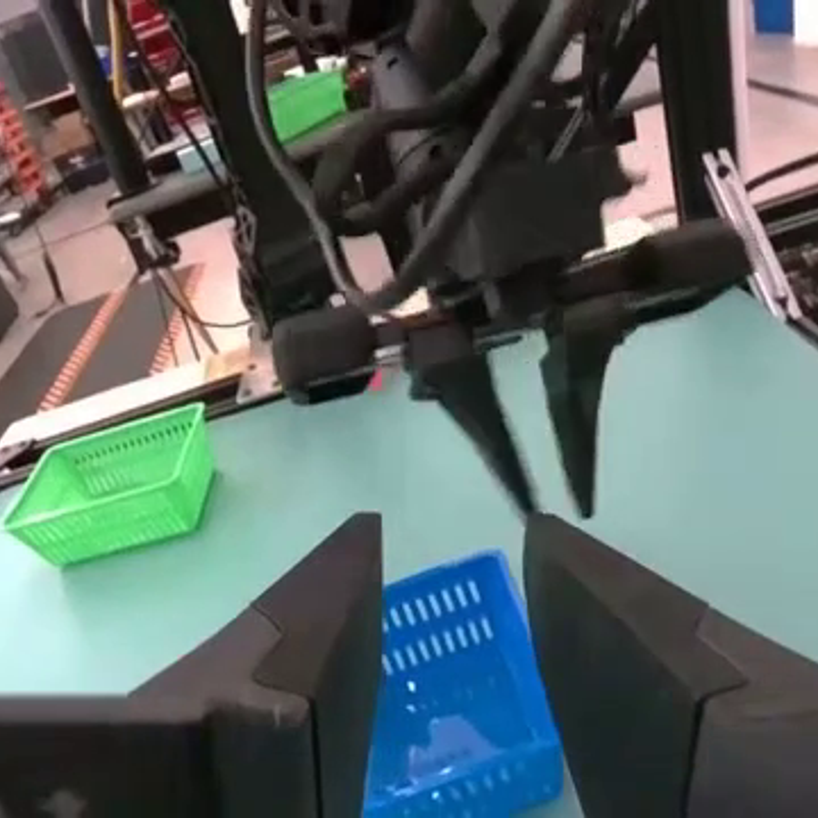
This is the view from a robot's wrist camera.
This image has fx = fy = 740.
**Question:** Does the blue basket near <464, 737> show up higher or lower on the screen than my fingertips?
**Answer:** The blue basket near <464, 737> is lower in the image.

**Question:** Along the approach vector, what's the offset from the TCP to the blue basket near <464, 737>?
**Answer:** I'd say 18.5 cm.

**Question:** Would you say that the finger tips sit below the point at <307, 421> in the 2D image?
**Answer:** Yep.

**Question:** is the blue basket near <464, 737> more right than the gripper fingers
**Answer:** Yep.

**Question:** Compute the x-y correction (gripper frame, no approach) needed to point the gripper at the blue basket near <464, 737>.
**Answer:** Move 2.6 cm right and 21.2 cm down.

